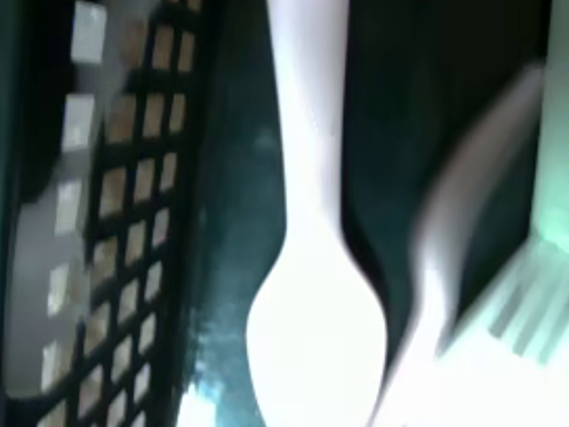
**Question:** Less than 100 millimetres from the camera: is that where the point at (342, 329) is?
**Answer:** No.

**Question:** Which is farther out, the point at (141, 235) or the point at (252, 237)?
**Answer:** The point at (252, 237).

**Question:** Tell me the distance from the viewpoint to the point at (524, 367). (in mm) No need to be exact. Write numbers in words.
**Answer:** One hundred fifty-one millimetres.

